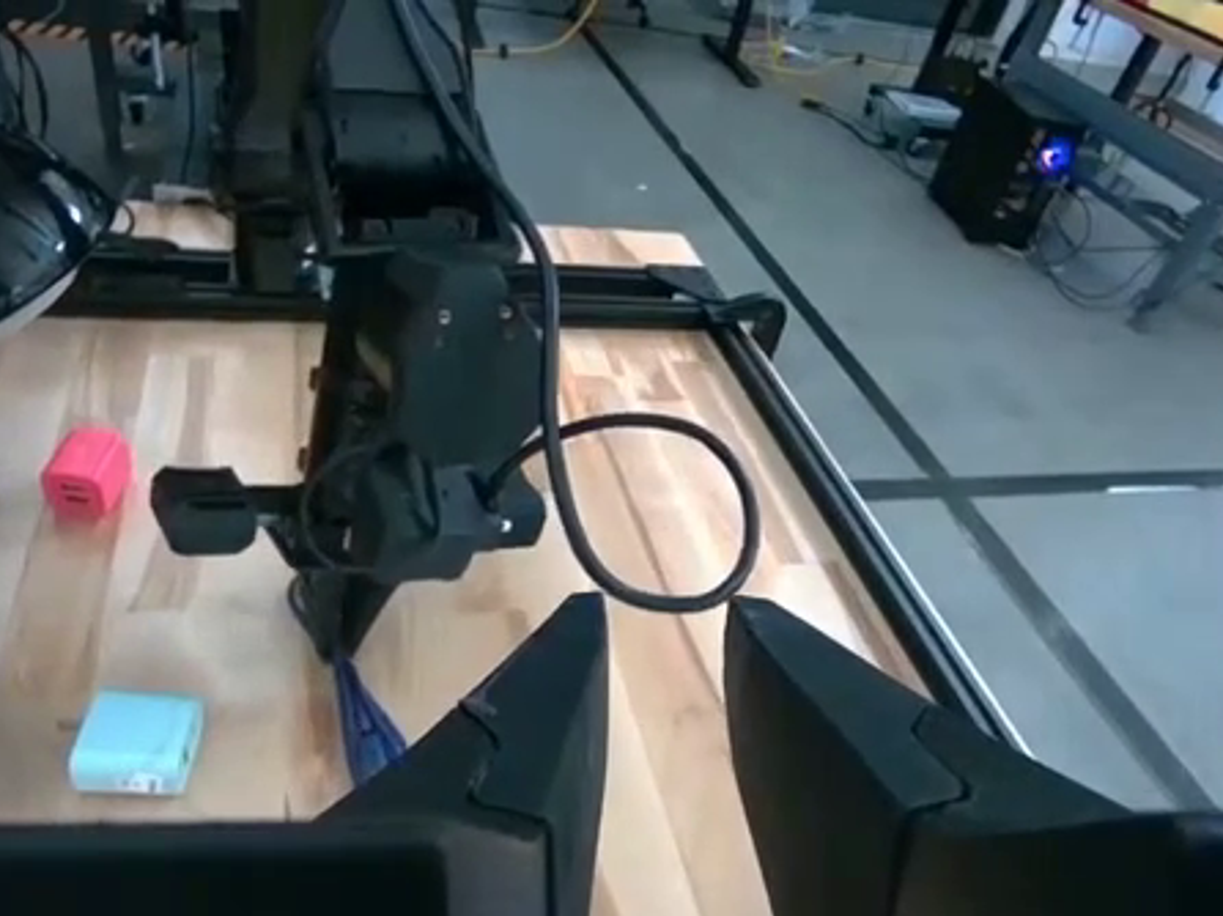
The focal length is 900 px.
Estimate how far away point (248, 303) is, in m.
0.657
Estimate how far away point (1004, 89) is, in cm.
314.7
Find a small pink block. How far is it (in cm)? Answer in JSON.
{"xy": [86, 473], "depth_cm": 47.9}
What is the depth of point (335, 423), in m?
0.377
